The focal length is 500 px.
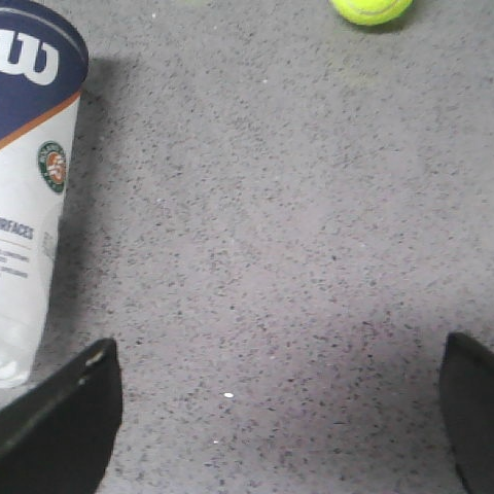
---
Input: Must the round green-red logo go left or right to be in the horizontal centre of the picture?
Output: right
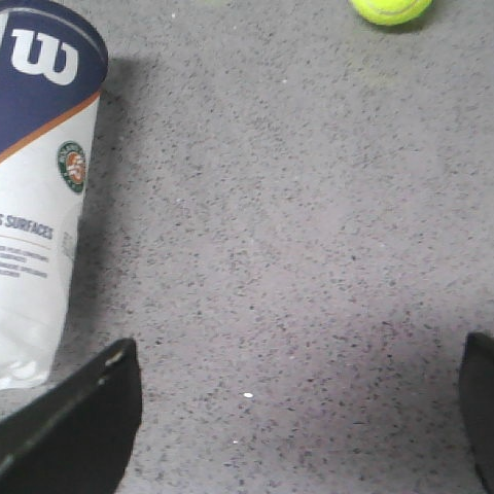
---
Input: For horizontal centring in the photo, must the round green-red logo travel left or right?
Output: right
